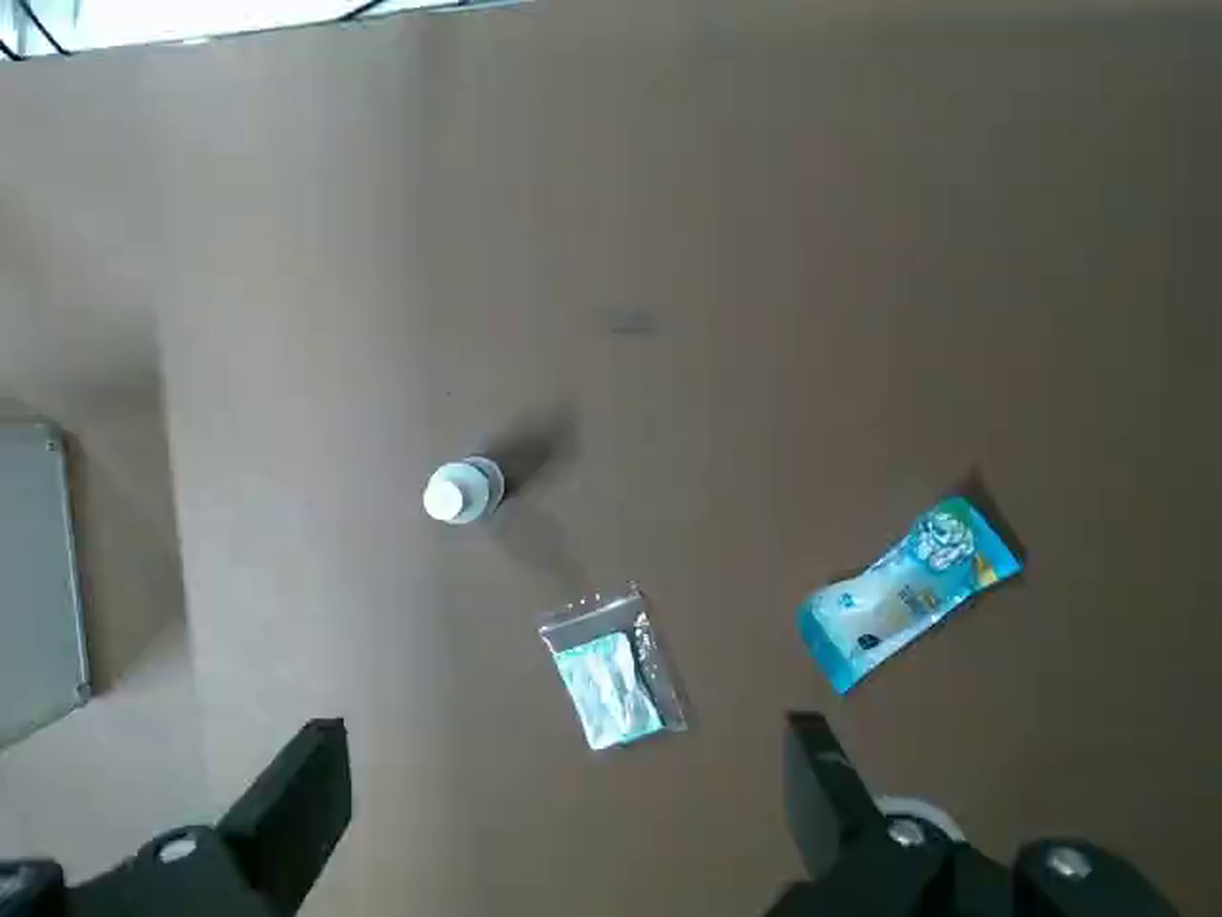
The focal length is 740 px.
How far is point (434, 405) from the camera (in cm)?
60.2
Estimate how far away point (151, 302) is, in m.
0.614
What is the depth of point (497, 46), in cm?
57.4
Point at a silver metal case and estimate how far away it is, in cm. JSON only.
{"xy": [33, 574], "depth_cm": 58.6}
